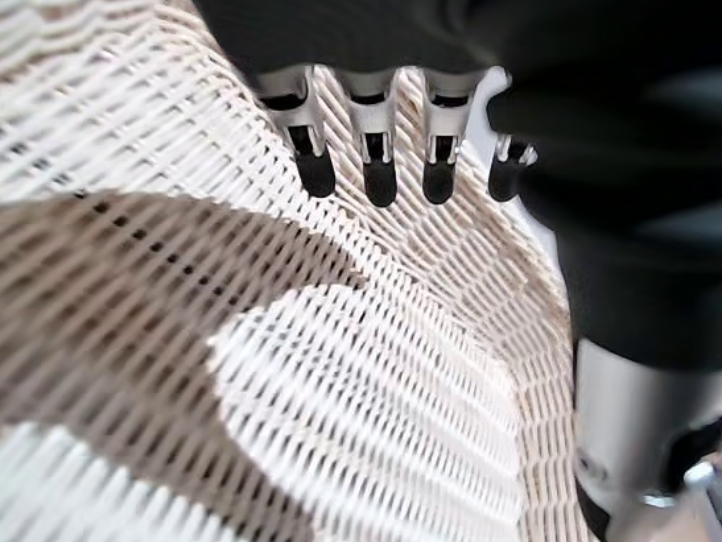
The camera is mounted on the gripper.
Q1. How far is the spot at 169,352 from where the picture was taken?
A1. 12.7 centimeters

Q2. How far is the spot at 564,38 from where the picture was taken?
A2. 4.8 centimeters

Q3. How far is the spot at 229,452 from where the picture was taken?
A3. 12.5 centimeters

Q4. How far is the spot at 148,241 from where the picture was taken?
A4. 13.8 centimeters

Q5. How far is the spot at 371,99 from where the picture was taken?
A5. 11.2 centimeters

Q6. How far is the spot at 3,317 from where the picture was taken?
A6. 10.4 centimeters

